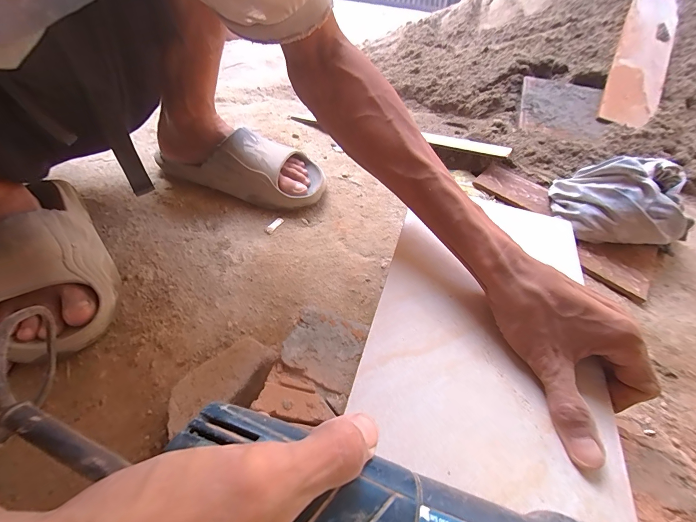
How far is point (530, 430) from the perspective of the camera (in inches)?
8.65

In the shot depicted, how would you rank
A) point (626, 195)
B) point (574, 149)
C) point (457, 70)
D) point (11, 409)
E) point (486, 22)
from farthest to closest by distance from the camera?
point (486, 22) > point (457, 70) > point (574, 149) > point (626, 195) > point (11, 409)

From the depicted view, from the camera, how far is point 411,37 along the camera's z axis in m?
0.998

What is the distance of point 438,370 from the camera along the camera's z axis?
0.800ft

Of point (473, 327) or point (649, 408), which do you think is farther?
point (649, 408)

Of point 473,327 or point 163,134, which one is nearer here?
point 473,327

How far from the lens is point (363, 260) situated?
0.440m

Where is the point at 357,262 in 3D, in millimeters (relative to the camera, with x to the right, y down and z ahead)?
(13, 2, 437)

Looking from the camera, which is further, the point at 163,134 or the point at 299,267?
the point at 163,134

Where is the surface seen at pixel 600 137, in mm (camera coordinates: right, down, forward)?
(534, -261, 660)

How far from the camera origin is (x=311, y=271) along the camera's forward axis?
0.419 metres

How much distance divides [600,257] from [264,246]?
19.77 inches

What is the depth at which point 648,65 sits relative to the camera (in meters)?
0.686

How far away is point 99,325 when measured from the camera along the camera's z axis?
1.092ft

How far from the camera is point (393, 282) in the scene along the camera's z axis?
0.296 m

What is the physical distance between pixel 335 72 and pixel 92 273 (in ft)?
1.124

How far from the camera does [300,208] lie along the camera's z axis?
497 millimetres

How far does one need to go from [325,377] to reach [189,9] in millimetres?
409

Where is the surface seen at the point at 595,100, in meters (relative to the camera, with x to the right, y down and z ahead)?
(0.550, -0.357, 0.694)

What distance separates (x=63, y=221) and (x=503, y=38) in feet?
3.523

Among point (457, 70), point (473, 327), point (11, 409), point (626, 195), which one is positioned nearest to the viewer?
point (11, 409)

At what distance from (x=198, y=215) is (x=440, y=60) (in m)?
0.822

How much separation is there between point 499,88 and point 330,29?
64.7 centimetres
